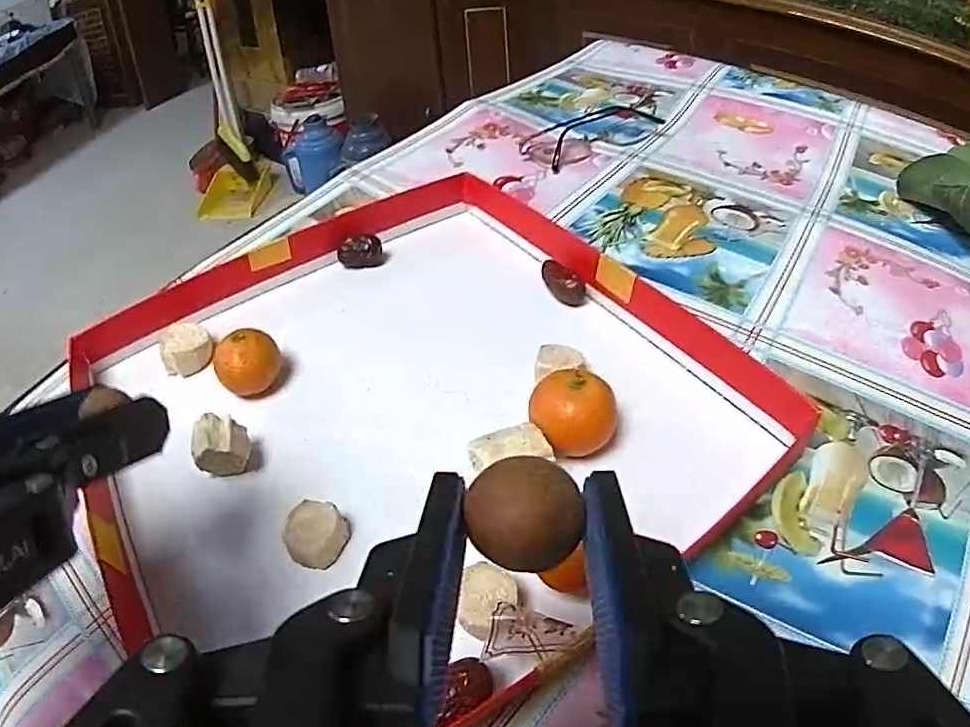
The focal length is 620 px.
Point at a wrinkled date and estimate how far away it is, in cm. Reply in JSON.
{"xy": [467, 686], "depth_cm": 16.3}
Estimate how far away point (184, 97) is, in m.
3.02
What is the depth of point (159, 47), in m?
2.86
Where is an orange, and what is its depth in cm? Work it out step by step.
Position in the image: (573, 402)
Opposite edges: (546, 375), (604, 446)
Span in pixels = √((604 - 546)² + (446 - 375)²) = 92 px
Physical span ≈ 3.6 cm
Depth = focal length × physical span / span in pixels = 620 × 3.6 / 92 = 24.3 cm
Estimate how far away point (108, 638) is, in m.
0.18
